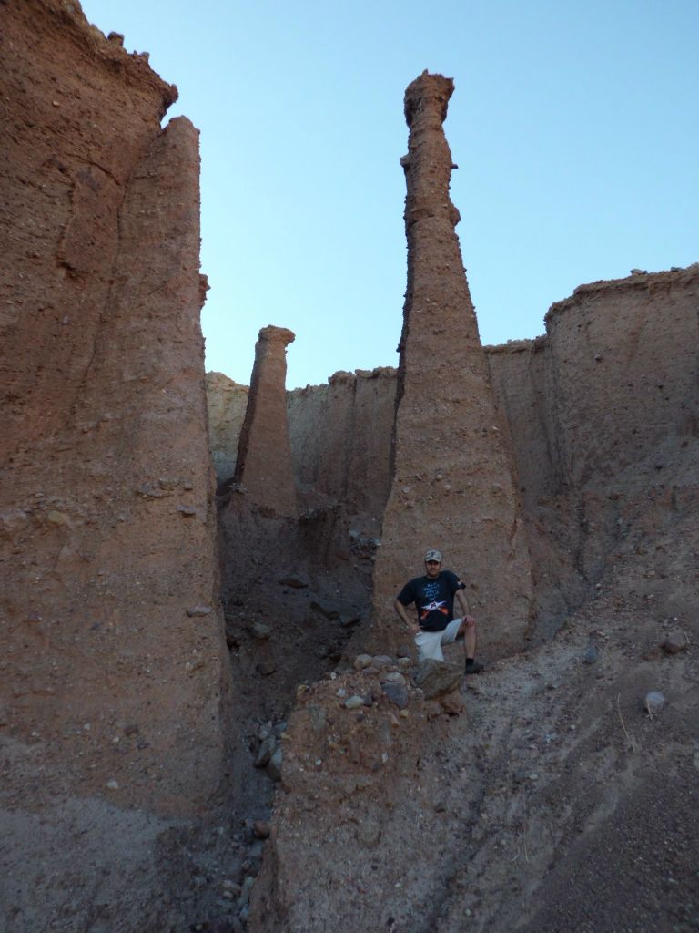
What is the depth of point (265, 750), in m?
5.574
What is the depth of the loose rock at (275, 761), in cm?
525.8
